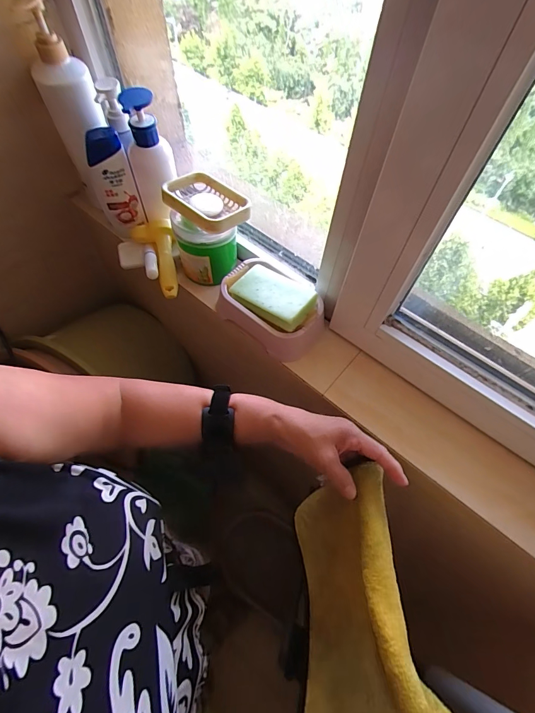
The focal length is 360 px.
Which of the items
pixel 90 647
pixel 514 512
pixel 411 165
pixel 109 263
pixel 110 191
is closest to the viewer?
pixel 90 647

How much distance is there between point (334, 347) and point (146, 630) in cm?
38.8

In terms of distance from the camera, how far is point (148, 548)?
31.8 cm

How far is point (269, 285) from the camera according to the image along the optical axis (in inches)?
20.07

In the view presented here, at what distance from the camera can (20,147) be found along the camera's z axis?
0.565 meters

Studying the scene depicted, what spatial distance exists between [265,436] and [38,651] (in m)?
0.250

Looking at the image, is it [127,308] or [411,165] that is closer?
[411,165]

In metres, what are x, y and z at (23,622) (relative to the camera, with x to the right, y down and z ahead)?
(-0.143, 0.155, 0.209)

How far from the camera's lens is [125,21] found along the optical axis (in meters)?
0.594

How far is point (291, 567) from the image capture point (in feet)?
3.313

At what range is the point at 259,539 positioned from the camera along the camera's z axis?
3.480 ft

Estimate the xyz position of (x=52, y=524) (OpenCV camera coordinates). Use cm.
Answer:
(-15.1, 11.8, 25.2)

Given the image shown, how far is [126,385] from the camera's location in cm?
40.1

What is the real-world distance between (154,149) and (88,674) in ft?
1.876

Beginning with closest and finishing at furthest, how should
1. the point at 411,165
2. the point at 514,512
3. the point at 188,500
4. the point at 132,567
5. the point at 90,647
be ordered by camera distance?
1. the point at 90,647
2. the point at 132,567
3. the point at 411,165
4. the point at 514,512
5. the point at 188,500

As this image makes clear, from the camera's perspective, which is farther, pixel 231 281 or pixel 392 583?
pixel 231 281

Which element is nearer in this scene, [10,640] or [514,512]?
[10,640]

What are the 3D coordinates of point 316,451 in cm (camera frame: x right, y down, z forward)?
(5.3, 10.3, 39.0)

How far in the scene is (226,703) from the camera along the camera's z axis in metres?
0.987

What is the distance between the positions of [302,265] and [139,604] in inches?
18.27

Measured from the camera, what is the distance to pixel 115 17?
1.969 feet

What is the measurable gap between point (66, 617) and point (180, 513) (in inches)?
36.02

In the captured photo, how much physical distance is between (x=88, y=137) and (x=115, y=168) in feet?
0.154
